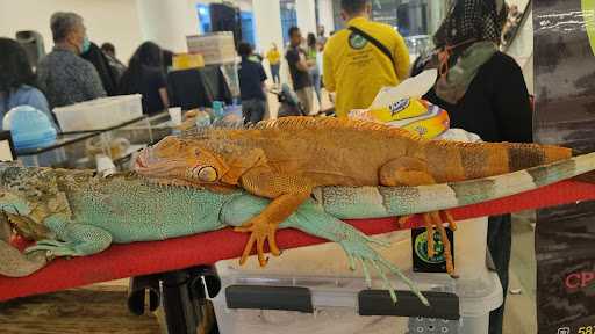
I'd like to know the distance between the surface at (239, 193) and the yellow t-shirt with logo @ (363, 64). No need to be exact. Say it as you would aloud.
two hundred forty-eight centimetres
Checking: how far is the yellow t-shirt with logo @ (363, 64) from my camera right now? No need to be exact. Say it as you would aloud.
four hundred fifty-three centimetres
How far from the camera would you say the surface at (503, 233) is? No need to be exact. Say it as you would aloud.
three hundred forty-five centimetres
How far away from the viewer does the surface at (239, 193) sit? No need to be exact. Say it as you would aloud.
two hundred twenty centimetres
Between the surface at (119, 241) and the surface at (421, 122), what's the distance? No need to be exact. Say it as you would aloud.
one hundred four centimetres
